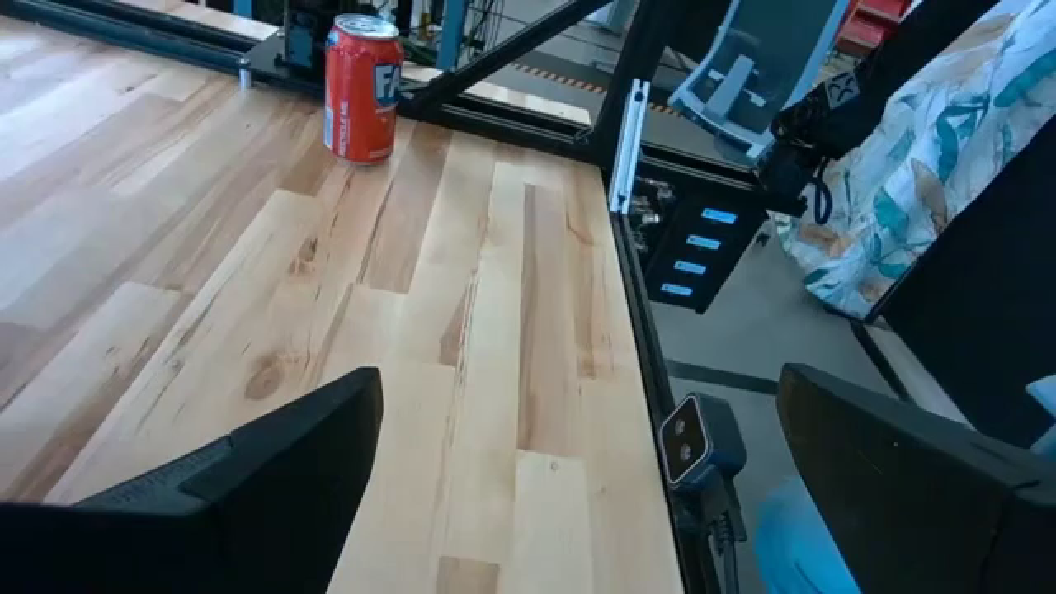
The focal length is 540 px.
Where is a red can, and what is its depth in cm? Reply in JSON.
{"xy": [365, 51], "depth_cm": 46.0}
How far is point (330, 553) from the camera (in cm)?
8.6
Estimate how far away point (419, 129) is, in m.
0.621
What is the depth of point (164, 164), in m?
0.449
